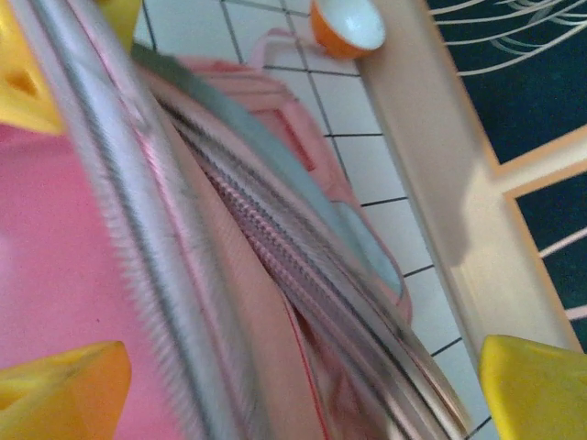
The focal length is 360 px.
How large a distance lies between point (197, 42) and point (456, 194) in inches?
14.77

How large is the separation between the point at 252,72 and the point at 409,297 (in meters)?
0.322

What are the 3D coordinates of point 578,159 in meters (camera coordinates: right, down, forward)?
(0.300, -0.067, 0.378)

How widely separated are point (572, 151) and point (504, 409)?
1.335 feet

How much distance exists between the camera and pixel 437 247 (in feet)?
1.656

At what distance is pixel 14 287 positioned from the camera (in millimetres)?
227

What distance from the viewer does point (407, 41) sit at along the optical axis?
50.9 centimetres

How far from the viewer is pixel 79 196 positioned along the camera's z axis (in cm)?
25.2

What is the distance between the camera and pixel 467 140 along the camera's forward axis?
0.464 metres

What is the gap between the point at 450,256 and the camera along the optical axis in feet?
1.637

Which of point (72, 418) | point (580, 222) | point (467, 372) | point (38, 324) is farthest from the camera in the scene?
point (467, 372)

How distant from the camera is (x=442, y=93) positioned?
0.481 meters

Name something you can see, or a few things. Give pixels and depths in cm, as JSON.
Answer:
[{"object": "orange bowl", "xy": [348, 23], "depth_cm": 52.1}]

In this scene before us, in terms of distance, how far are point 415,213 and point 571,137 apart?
0.634 feet

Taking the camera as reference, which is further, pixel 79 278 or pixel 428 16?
pixel 428 16

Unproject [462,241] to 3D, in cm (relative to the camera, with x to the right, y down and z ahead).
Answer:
(22.8, 2.4, 48.5)

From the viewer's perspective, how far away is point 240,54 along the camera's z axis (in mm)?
438

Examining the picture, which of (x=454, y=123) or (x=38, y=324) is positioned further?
(x=454, y=123)
